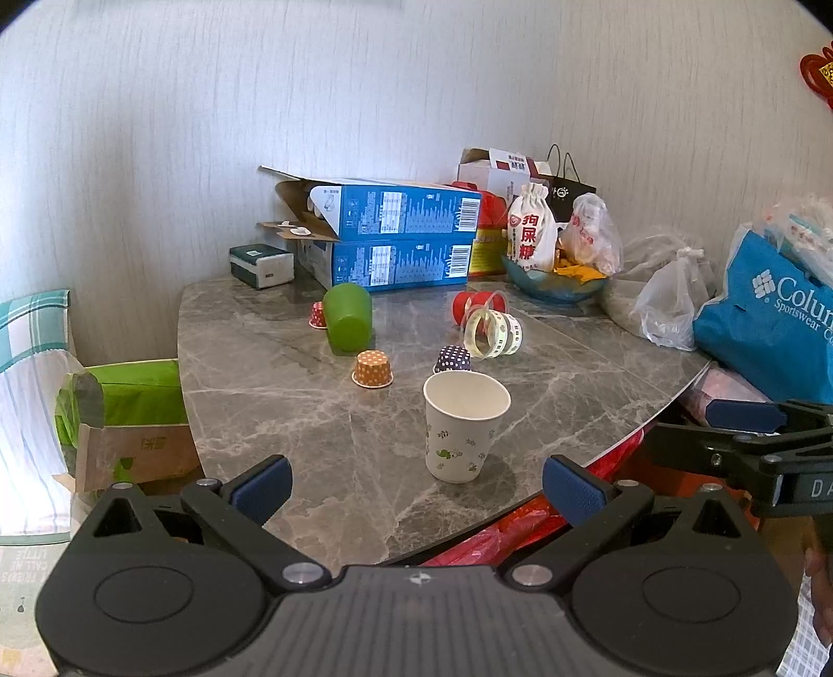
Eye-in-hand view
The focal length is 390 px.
Q: Placing a thin print of this photo face down on a lightbox and looking down through the paper, which side would the blue Columbia bag at (744,327) appear on: left or right?
A: left
Q: What sign is the blue Columbia bag at (744,327)'s horizontal offset from centre if leftward counts as positive, positive or negative?
A: negative
